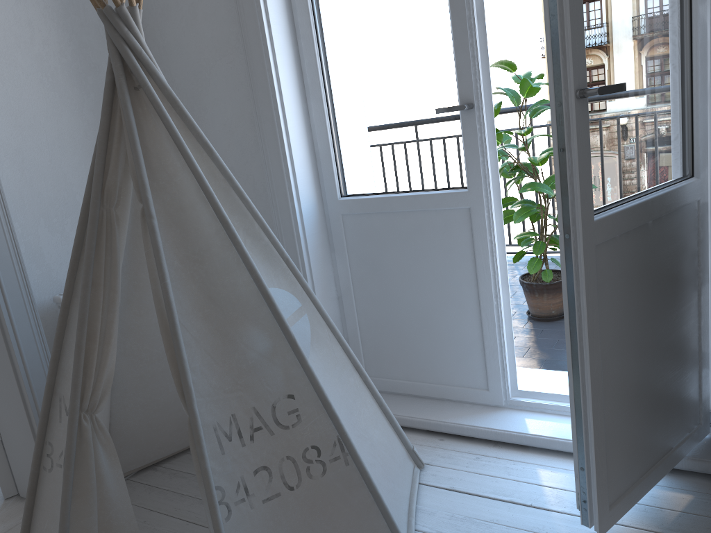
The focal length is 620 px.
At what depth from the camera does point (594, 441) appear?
1389 millimetres

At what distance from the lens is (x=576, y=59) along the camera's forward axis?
1198mm

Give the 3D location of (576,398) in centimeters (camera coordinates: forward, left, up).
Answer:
(141, -50, -29)

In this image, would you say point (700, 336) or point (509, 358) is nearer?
point (700, 336)

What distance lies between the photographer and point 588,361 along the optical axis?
4.41 feet

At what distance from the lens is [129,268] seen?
1.78 metres

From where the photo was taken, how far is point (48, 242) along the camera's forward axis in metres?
2.04

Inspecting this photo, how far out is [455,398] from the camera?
7.32ft

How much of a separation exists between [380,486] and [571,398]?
580 millimetres

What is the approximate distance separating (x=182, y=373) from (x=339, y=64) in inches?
49.0

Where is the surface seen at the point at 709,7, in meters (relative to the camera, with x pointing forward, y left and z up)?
(1.42, -0.82, 0.61)

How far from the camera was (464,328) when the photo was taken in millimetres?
2138

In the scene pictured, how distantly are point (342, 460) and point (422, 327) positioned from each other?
805 millimetres

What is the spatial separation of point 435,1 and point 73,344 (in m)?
1.44

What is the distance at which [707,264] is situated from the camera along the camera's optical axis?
65.9 inches

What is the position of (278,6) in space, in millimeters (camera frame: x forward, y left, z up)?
(2064, 260, 889)

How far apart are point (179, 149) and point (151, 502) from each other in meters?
1.19

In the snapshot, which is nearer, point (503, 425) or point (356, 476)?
point (356, 476)

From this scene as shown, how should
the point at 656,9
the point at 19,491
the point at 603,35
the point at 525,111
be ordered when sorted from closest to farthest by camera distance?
the point at 603,35, the point at 656,9, the point at 19,491, the point at 525,111

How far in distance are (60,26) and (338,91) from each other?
95 cm

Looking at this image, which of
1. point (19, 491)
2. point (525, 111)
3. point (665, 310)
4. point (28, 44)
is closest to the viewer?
point (665, 310)

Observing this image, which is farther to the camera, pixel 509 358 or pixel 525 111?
pixel 525 111

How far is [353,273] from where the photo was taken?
2312mm
